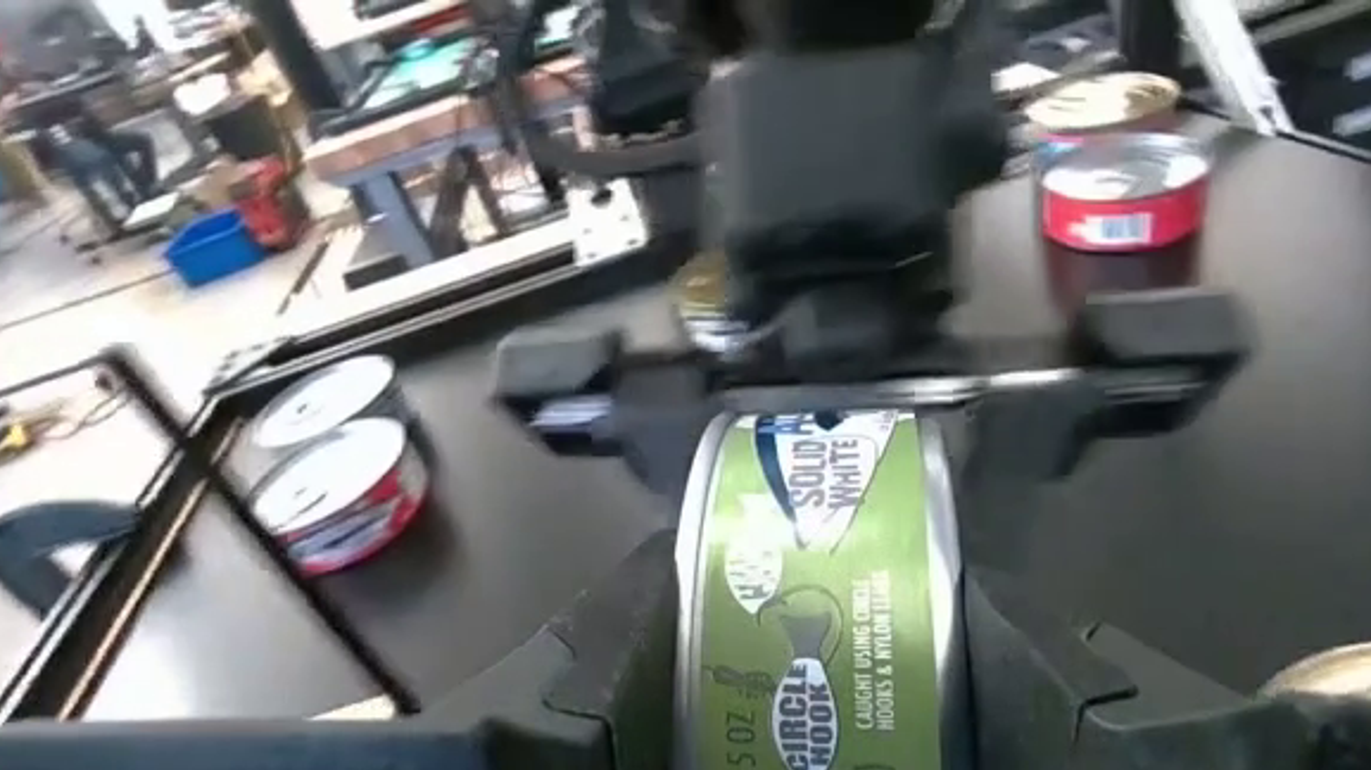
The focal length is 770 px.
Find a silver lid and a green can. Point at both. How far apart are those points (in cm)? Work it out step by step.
Silver lid: pixel (331, 395), depth ≈ 47.0 cm
Green can: pixel (823, 752), depth ≈ 8.2 cm
Difference across the image ≈ 26.1 cm
Depth difference = 47.0 − 8.2 = 38.8 cm
Straight-line distance = √(difference across the image² + depth difference²) = √(26.1² + 38.8²) = 46.8 cm
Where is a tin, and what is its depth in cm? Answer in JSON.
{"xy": [340, 495], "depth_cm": 38.0}
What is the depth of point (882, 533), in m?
0.089
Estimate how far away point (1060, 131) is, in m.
0.471
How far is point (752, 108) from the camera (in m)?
0.151
